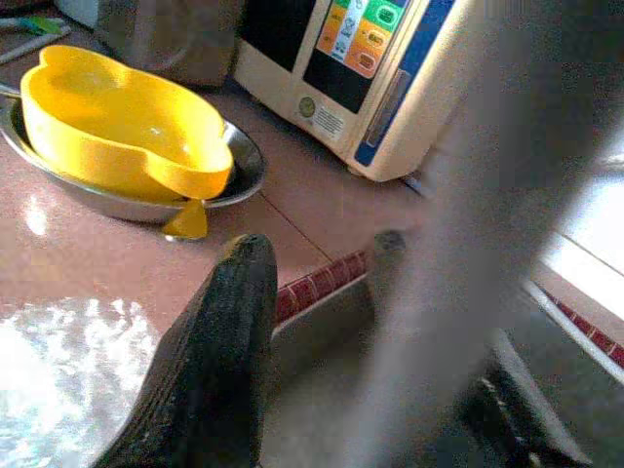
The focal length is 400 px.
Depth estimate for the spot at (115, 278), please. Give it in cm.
about 20.1 cm

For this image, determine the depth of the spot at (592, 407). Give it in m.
about 0.343 m

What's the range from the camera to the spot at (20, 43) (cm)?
about 35.5 cm

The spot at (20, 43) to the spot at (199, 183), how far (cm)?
about 28.5 cm

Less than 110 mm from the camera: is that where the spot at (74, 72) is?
no

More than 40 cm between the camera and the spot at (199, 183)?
no

